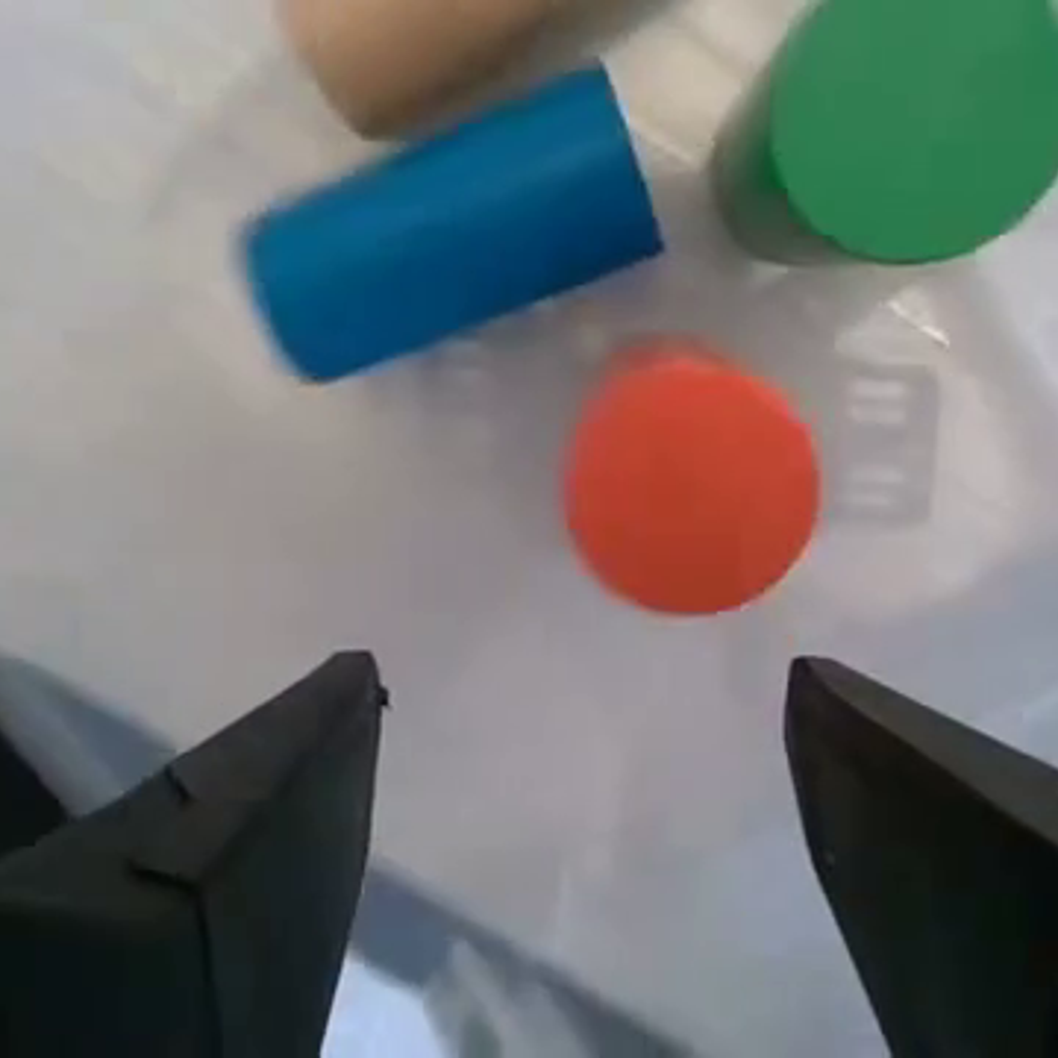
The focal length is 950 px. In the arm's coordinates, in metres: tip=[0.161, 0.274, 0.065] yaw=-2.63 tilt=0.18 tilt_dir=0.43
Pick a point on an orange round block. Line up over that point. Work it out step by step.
Orange round block: pixel (692, 483)
Going straight down, the gripper lands at: (631, 498)
Error right in the picture ≈ 0.009 m
Error up in the picture ≈ 0.025 m
Picture right, in the arm's axes = (cos(yaw), sin(yaw)) = (cos(-2.63), sin(-2.63)) = (-0.872, -0.490)
Picture up, in the arm's axes = (-sin(yaw), cos(yaw)) = (0.490, -0.872)
Move = error right * picture right + error up * picture up = 0.009 * (-0.872, -0.490) + 0.025 * (0.490, -0.872) = (0.004, -0.026) m
New position = tip + move = (0.161, 0.274) + (0.004, -0.026) = (0.165, 0.248) m
Length of the move = sqrt(0.004^2 + (-0.026)^2) = 0.026 m
Lined up to begin with (within 0.02 m)? 0.026 >= 0.02, so no
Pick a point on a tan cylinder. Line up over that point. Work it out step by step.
Tan cylinder: pixel (404, 57)
Going straight down, the gripper lands at: (631, 498)
Error right in the picture ≈ -0.033 m
Error up in the picture ≈ 0.071 m
Picture right, in the arm's axes = (cos(yaw), sin(yaw)) = (cos(-2.63), sin(-2.63)) = (-0.872, -0.490)
Picture up, in the arm's axes = (-sin(yaw), cos(yaw)) = (0.490, -0.872)
Move = error right * picture right + error up * picture up = -0.033 * (-0.872, -0.490) + 0.071 * (0.490, -0.872) = (0.064, -0.046) m
New position = tip + move = (0.161, 0.274) + (0.064, -0.046) = (0.225, 0.228) m
Length of the move = sqrt(0.064^2 + (-0.046)^2) = 0.079 m
Lined up to begin with (within 0.02 m)? 0.079 >= 0.02, so no
